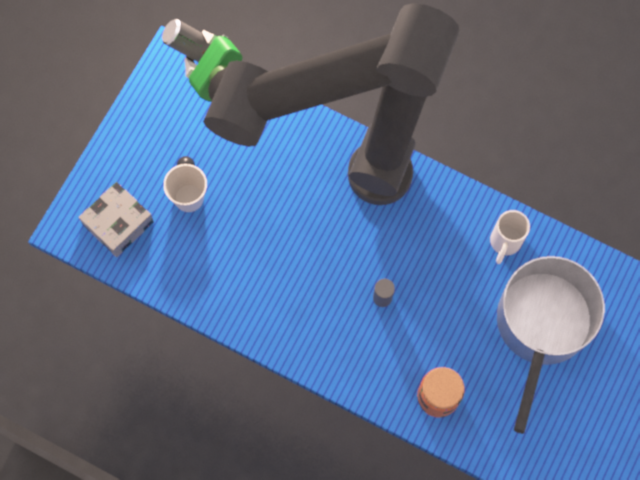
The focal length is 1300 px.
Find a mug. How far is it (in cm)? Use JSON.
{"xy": [509, 233], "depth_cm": 272.4}
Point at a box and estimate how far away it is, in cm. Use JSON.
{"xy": [116, 219], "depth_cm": 267.2}
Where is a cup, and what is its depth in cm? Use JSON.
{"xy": [186, 187], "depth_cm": 274.7}
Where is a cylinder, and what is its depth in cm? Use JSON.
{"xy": [383, 292], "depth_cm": 260.7}
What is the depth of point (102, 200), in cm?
268.3
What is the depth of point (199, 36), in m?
2.46
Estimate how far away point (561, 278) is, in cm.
269.8
